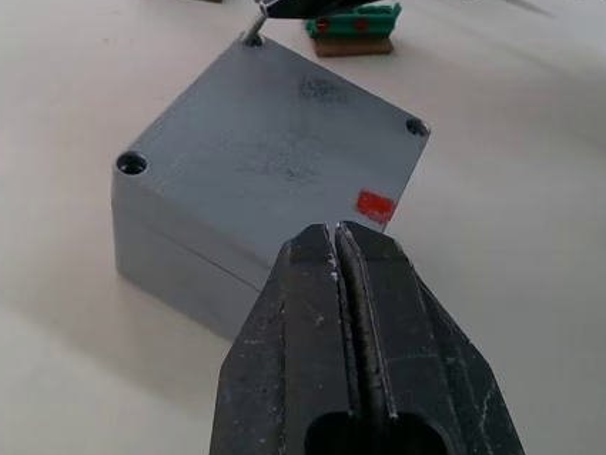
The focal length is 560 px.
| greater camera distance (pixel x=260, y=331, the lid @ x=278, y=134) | the lid @ x=278, y=134 |
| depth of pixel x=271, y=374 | 0.06 m |
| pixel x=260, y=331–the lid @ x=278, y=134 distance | 0.10 m |
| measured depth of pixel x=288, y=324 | 0.07 m |
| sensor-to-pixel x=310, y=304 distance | 0.07 m |
